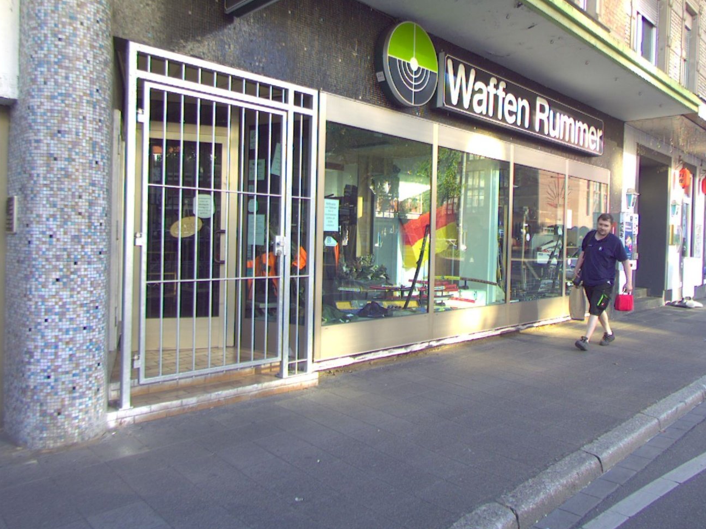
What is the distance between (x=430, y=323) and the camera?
250 inches

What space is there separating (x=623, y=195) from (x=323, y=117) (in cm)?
760

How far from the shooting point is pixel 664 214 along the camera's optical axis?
12.8 meters

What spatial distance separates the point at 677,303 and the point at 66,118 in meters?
13.3

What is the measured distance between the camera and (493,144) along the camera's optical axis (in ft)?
23.7

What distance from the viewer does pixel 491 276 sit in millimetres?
7854

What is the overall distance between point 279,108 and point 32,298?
2.45m

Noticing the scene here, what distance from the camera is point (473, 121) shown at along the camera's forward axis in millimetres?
6846

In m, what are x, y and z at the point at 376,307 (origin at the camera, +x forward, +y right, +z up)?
(6.37, 0.27, -0.48)

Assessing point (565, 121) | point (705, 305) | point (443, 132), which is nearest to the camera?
point (443, 132)

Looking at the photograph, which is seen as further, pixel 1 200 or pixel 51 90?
pixel 1 200

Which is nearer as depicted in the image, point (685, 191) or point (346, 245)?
point (346, 245)

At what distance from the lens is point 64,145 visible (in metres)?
3.42

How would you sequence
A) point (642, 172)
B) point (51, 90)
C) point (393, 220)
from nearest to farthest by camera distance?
point (51, 90)
point (393, 220)
point (642, 172)

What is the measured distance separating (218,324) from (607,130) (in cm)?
780

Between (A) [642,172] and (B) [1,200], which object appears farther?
(A) [642,172]

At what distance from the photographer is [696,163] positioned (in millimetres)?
13949

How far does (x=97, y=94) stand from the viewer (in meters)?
3.52

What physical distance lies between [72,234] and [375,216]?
4652mm

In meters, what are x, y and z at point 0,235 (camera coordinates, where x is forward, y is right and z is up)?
(3.76, -2.47, 0.20)

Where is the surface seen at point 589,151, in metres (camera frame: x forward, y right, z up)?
(9.26, 4.02, 1.85)

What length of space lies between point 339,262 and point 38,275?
4.33 meters

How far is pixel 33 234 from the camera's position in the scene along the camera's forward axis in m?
3.43
